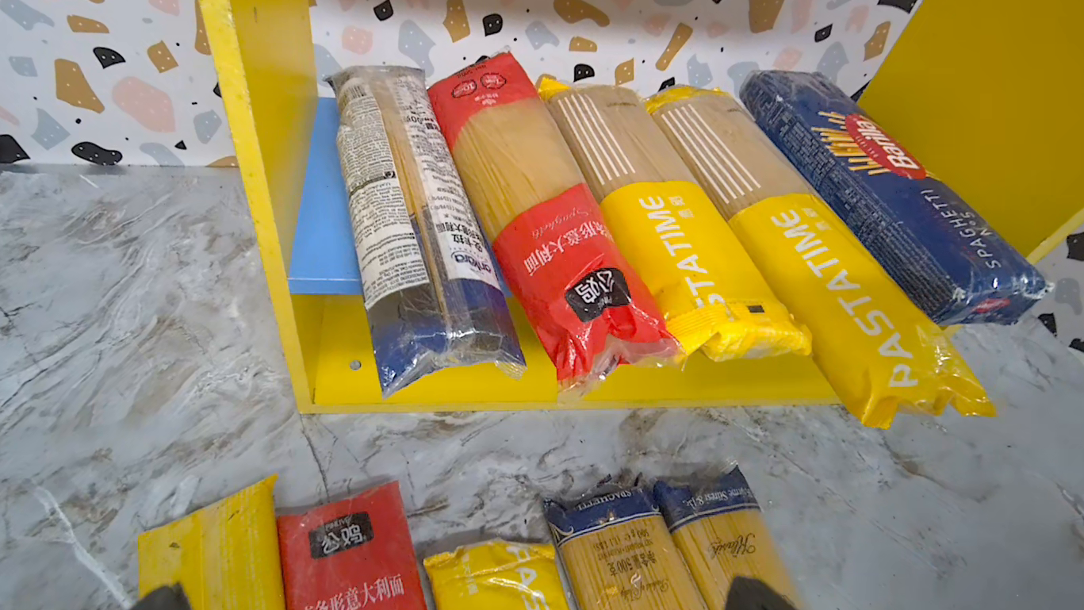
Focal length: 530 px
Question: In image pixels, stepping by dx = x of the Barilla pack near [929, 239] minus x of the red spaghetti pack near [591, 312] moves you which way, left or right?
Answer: right

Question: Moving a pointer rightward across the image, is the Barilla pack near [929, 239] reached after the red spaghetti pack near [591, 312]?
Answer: yes

